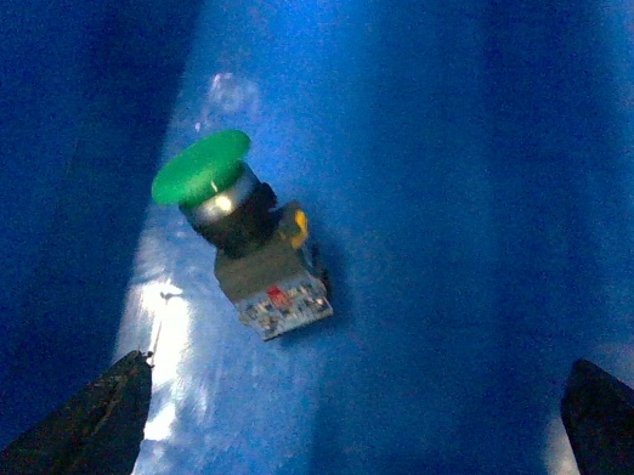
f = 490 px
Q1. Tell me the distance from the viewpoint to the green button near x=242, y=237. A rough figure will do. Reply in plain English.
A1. The range from the camera to the green button near x=242, y=237 is 6 in.

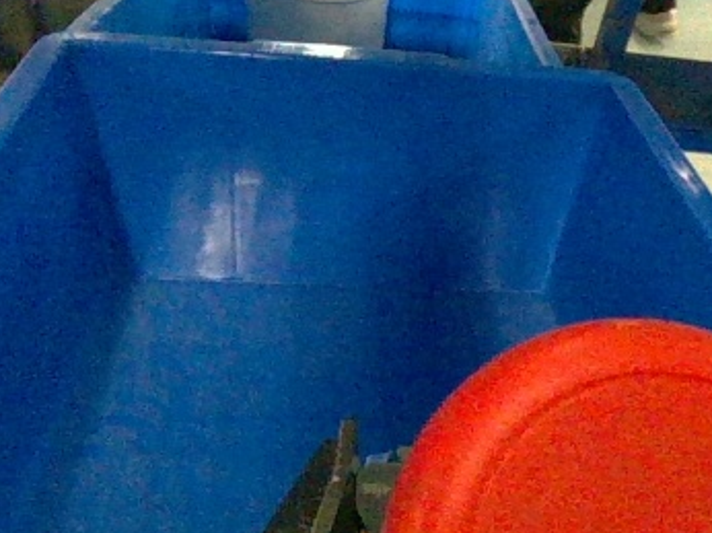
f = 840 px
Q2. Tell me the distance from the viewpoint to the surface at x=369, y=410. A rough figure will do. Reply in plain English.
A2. The range from the camera to the surface at x=369, y=410 is 20 in.

